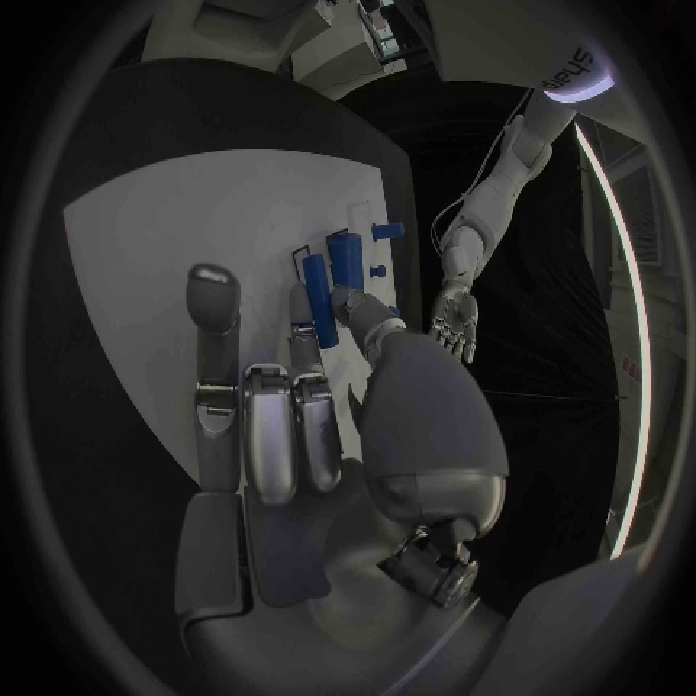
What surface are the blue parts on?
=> They are on a white tabletop.
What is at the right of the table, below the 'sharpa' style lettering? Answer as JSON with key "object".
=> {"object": "robot arm with a hand"}
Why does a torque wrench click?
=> It clicks to signal that the set tightening torque has been reached.
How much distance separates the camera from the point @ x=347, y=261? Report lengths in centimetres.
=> That's 15.0 cm.
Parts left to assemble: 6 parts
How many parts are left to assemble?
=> 6 parts
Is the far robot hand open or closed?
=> Open, with fingers extended
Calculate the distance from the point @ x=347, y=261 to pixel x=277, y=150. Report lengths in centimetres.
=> I get 9.1 cm.
